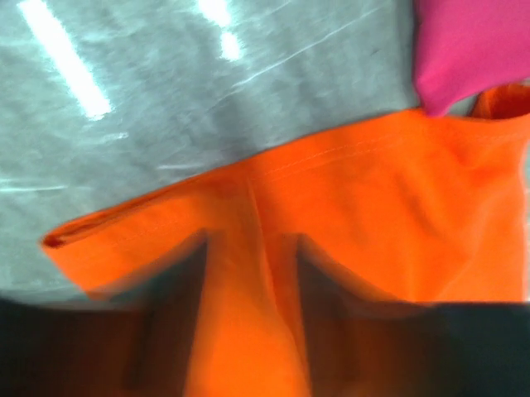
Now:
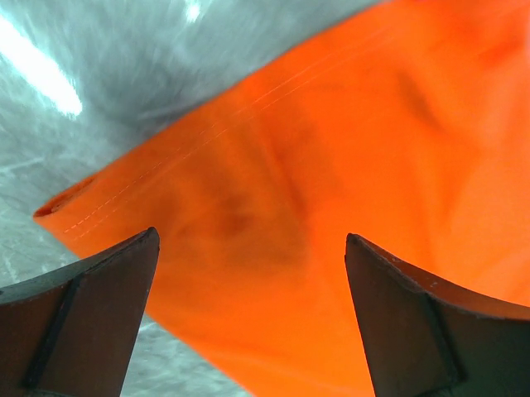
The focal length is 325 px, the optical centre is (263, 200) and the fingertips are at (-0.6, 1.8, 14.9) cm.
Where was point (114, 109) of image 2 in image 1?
[139, 157]
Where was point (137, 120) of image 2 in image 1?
[156, 169]
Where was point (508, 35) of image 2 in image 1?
[500, 160]
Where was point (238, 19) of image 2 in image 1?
[264, 104]
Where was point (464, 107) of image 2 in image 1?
[454, 213]
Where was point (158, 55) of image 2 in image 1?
[188, 120]
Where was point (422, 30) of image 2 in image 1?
[425, 142]
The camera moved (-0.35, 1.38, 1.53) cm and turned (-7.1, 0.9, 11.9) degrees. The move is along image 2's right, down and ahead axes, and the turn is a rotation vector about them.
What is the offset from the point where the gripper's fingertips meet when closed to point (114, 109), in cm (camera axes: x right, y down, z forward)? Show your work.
In image 1: (139, 157)
Lens distortion: small
Corrected for the turn = (139, 157) rotated by (7.1, -0.9, -11.9) degrees = (120, 143)
Shift in y = 143 − 109 = 34 px
Pixels from centre = 143 − 200 = -57 px
Depth = (focal length × move down − pixels from centre × move ahead) ÷ shift = (325 × 1.38 − (-57) × 1.53) ÷ 34 = (448.5 − (-87.21)) ÷ 34 = 535.71 ÷ 34 = 15.8 cm
Right of the camera = (x − centre x) × depth ÷ focal length = (114 − 263) × 15.8 ÷ 325 = -7.2 cm
Down from the camera = (y − centre y) × depth ÷ focal length = (109 − 200) × 15.8 ÷ 325 = -4.4 cm
Offset = (right, down, depth) − fingertips = (-7.2, -4.4, 15.8) − (-0.6, 1.8, 14.9) = (-6.6, -6.2, 0.9) cm
Between the fingers? no
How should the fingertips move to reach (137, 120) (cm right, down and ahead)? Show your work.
In image 1: (156, 169)
Lens distortion: small
Corrected for the turn = (156, 169) rotated by (7.1, -0.9, -11.9) degrees = (140, 152)
Shift in y = 152 − 120 = 32 px
Pixels from centre = 152 − 200 = -48 px
Depth = (focal length × move down − pixels from centre × move ahead) ÷ shift = (325 × 1.38 − (-48) × 1.53) ÷ 32 = (448.5 − (-73.44)) ÷ 32 = 521.94 ÷ 32 = 16.3 cm
Right of the camera = (x − centre x) × depth ÷ focal length = (137 − 263) × 16.3 ÷ 325 = -6.3 cm
Down from the camera = (y − centre y) × depth ÷ focal length = (120 − 200) × 16.3 ÷ 325 = -4.0 cm
Offset = (right, down, depth) − fingertips = (-6.3, -4.0, 16.3) − (-0.6, 1.8, 14.9) = (-5.7, -5.8, 1.4) cm
Between the fingers? no
